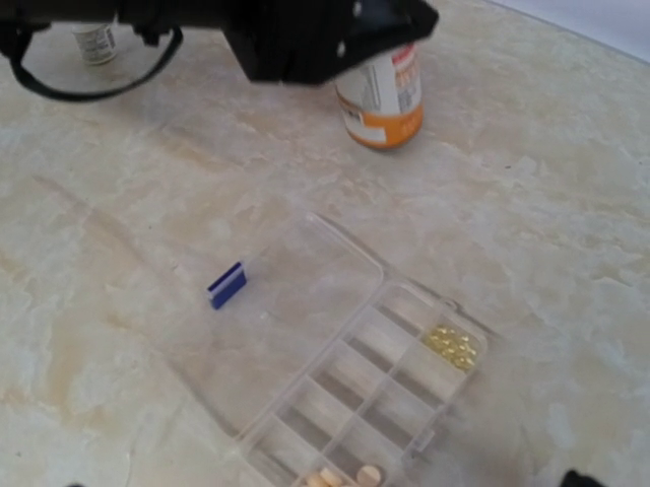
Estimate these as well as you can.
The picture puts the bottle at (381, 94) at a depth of 290 millimetres.
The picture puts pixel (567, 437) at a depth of 245 millimetres.
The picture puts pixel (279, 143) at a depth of 365 millimetres.
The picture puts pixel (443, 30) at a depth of 449 millimetres.
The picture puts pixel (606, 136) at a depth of 371 millimetres.
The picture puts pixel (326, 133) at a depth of 370 millimetres.
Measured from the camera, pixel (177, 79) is 410 millimetres away.
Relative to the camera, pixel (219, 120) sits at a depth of 380 millimetres.
